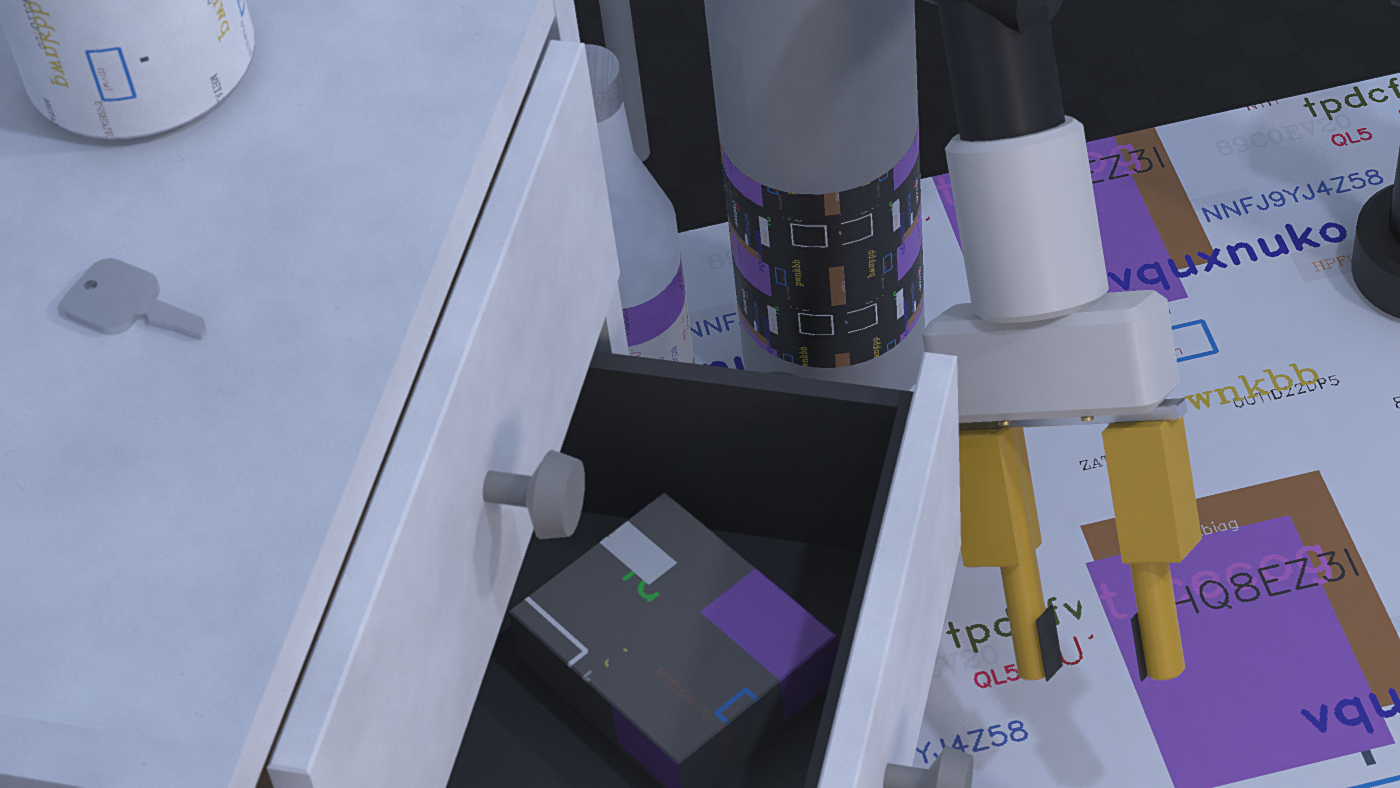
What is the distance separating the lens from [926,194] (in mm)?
1413

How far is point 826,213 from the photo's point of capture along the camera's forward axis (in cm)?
121.3

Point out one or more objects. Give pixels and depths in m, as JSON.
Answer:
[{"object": "key", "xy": [124, 301], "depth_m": 0.828}]

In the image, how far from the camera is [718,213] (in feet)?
8.922

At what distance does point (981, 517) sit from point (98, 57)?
0.415 meters

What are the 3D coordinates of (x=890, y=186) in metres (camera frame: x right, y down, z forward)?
(0.083, -0.090, 1.218)

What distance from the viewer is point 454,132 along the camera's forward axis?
2.844 ft

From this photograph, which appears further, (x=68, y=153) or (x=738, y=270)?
(x=738, y=270)

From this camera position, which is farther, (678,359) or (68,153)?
(678,359)

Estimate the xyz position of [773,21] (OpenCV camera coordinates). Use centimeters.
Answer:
(3.0, -15.2, 114.2)

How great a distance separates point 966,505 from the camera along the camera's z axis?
1.100 m

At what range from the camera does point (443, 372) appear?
830mm

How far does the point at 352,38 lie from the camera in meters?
0.898

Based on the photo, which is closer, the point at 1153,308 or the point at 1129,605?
the point at 1153,308

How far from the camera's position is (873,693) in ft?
2.968

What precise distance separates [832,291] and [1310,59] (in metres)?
1.655

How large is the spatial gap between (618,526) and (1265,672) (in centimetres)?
30.7

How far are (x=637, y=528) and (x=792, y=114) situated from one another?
0.211m
